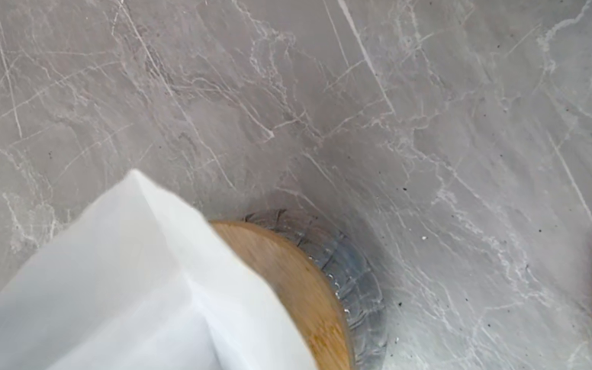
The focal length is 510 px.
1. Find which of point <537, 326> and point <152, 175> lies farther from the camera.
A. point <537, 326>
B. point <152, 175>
B
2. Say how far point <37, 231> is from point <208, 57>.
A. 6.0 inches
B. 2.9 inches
A
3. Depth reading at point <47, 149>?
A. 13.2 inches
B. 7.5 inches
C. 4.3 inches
A
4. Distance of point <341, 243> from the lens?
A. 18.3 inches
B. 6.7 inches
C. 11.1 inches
C
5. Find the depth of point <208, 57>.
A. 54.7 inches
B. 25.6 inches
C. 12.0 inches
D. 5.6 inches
C
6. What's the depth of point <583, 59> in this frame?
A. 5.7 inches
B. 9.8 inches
B
